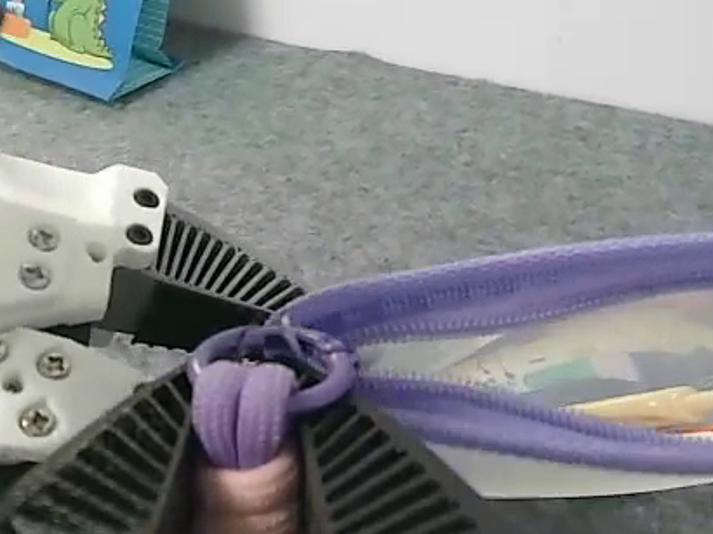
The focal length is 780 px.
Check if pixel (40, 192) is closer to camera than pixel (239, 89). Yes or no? yes
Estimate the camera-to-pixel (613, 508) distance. 12.4 inches
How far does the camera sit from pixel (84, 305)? 5.9 inches
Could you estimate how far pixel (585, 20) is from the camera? 20.5 inches
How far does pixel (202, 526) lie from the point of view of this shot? 4.2 inches
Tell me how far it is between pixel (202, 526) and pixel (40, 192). 3.1 inches
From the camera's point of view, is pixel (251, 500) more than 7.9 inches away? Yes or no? no
